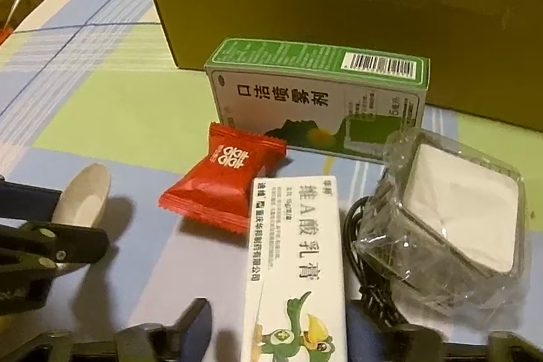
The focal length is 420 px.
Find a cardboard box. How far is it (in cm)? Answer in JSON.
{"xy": [333, 99], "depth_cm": 20.6}
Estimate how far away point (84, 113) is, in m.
0.291
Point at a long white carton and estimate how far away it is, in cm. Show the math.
Pixel: (293, 338)
Endpoints: (245, 300), (344, 299)
Size in pixels = √((344 − 245)² + (300 − 299)²) = 99 px
Actual size ≈ 3.8 cm
Depth = focal length × actual size ÷ size in pixels = 420 × 3.8 ÷ 99 = 16.1 cm
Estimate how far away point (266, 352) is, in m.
0.145
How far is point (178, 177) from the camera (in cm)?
24.0
